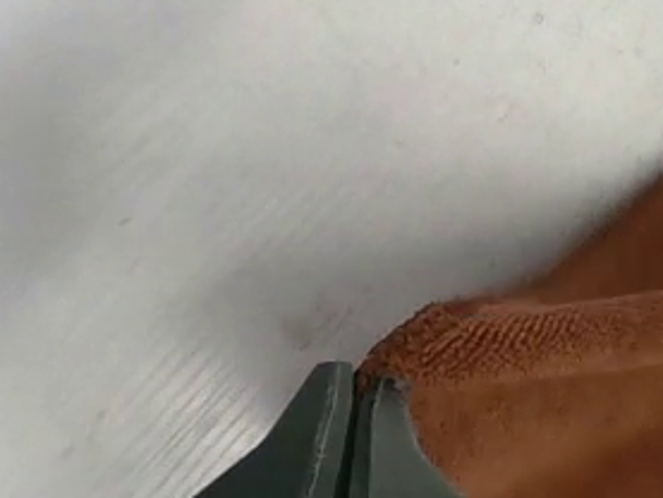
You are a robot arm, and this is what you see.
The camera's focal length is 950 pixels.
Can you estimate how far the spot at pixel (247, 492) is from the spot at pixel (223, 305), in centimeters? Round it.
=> Around 15 cm
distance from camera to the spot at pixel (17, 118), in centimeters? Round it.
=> Around 22 cm
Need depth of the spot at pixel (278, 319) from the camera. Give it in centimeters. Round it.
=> Around 25 cm
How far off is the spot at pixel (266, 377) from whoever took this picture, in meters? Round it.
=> Around 0.25 m
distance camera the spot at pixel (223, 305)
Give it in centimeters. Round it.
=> Around 25 cm
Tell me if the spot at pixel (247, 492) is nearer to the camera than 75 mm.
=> No
